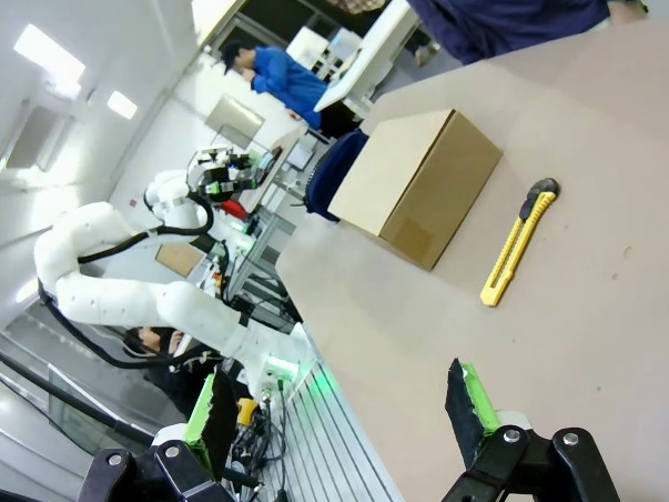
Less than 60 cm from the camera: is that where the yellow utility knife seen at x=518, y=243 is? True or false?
true
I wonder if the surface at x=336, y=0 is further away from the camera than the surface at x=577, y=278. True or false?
true
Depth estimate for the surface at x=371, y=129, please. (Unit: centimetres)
107 cm
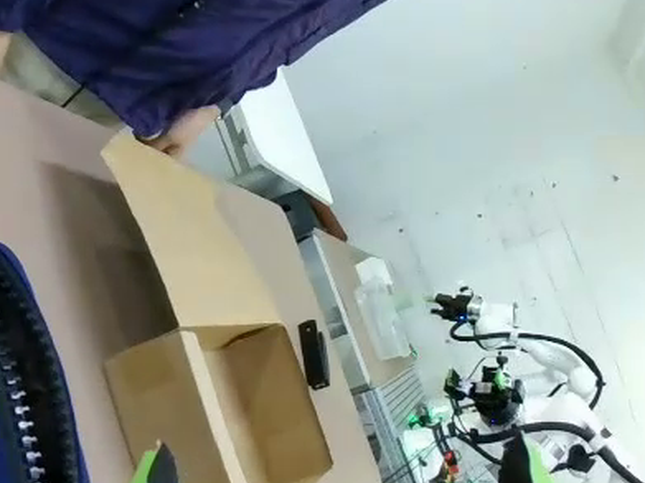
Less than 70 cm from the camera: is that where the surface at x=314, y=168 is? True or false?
false
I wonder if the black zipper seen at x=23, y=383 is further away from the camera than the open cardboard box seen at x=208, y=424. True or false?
false
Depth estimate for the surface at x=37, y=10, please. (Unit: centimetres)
54 cm
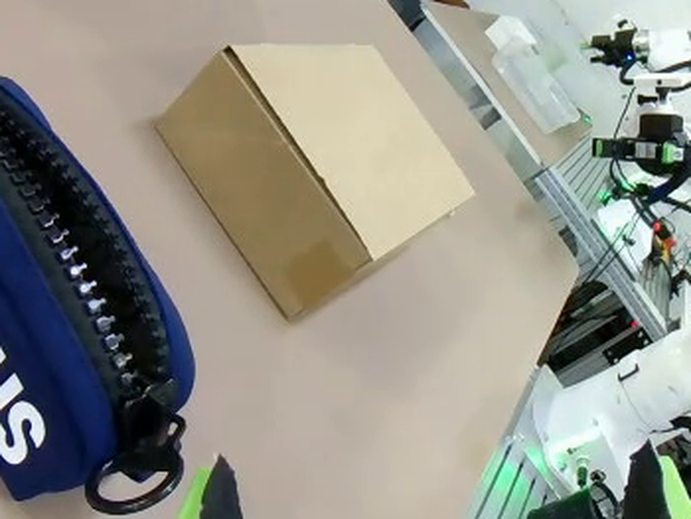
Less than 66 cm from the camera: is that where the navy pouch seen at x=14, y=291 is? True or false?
true
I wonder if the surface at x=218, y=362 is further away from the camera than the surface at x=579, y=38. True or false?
false
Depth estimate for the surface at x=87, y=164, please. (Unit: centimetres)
45 cm
